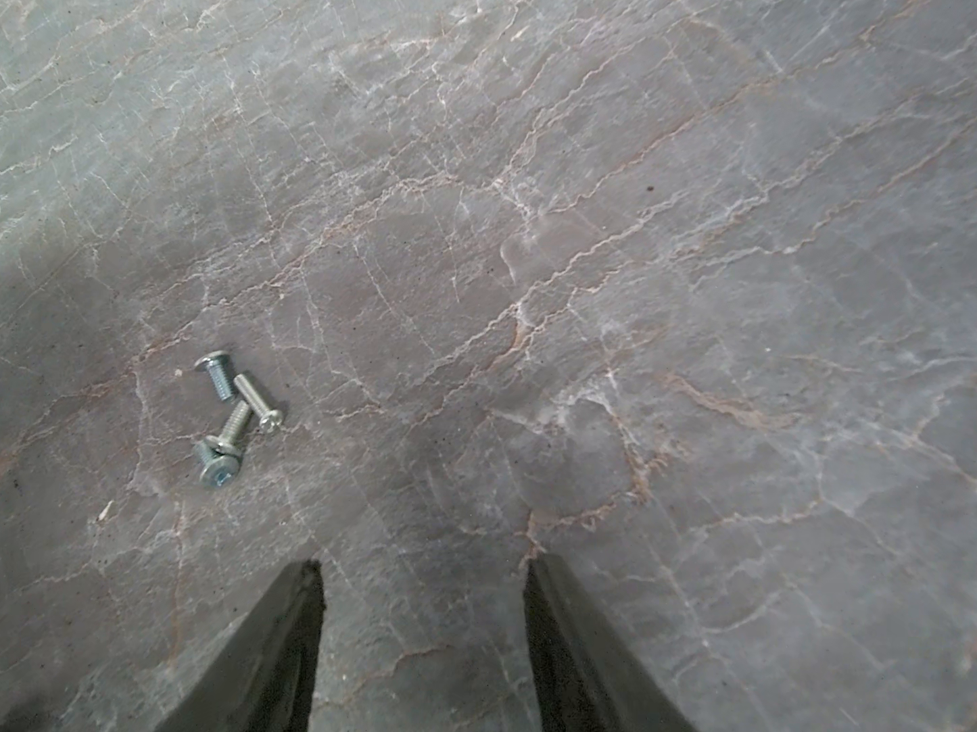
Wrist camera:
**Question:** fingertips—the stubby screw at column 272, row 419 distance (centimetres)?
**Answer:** 7.5

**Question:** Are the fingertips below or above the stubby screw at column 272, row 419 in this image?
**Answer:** below

